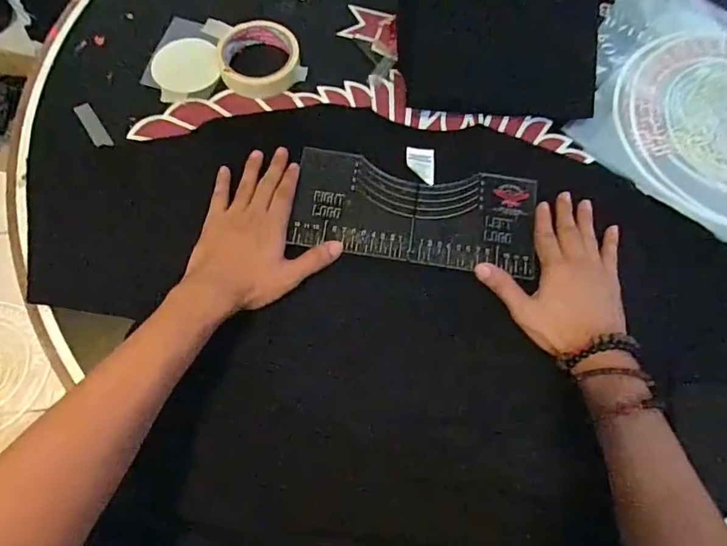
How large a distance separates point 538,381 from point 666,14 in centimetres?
56.1

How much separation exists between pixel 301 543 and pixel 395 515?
86mm

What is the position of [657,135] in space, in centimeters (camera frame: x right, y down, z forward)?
(35.7, -16.7, 58.6)

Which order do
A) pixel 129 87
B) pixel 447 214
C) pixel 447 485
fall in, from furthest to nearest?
pixel 129 87
pixel 447 214
pixel 447 485

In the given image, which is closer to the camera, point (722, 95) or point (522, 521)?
point (522, 521)

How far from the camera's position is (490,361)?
0.468m

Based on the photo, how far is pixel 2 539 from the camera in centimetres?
28.5

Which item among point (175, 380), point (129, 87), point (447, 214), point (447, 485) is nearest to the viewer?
point (175, 380)

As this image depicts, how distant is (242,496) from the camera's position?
0.427 m

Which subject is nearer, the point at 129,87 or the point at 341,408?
the point at 341,408

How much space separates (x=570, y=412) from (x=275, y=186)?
0.356m

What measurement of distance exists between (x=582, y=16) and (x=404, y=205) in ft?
0.994

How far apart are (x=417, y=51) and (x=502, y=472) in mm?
455

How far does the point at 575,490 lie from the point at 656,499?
0.066 metres

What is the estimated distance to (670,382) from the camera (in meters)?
0.598

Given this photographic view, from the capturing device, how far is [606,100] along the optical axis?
603 millimetres

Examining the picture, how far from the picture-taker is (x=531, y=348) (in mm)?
455

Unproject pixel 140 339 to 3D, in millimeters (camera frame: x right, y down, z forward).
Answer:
(-178, 53, 384)

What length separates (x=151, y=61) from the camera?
1.892ft

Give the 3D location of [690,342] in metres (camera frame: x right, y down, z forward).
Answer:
(0.391, 0.083, 0.577)

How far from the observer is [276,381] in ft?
1.536

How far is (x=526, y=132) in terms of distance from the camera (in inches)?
22.76

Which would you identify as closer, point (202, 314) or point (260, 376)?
point (202, 314)
